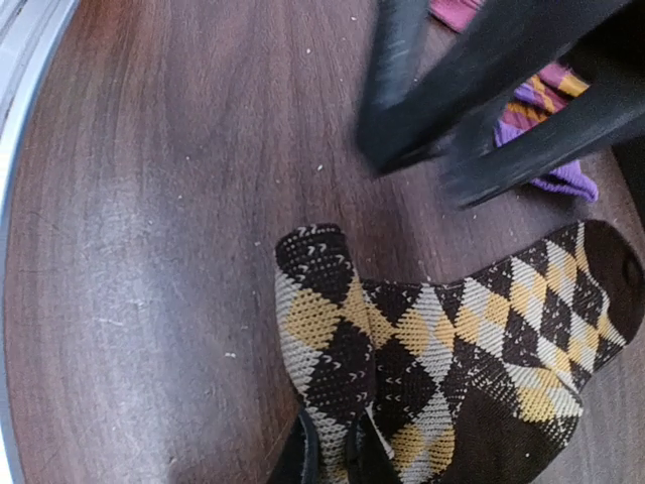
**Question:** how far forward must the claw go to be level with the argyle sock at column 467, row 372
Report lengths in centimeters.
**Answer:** 2.1 centimetres

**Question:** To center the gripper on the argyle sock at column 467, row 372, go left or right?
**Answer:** right

